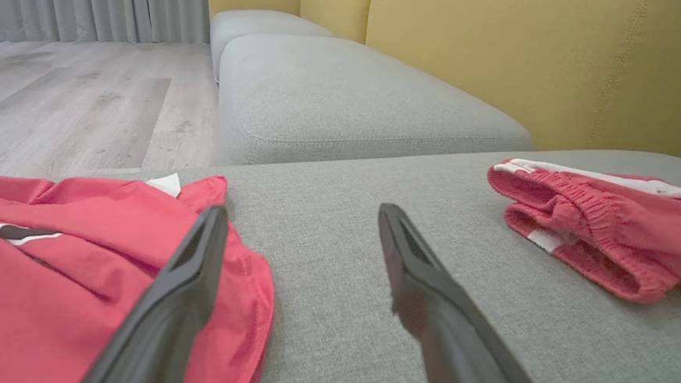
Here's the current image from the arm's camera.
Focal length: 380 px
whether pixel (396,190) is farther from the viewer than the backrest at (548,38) no
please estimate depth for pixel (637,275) 24.0 centimetres or so.
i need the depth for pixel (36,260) That's 16.0 centimetres.
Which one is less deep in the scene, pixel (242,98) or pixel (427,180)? That's pixel (427,180).
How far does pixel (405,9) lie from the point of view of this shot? Pixel (405,9) sits about 127.8 centimetres away.
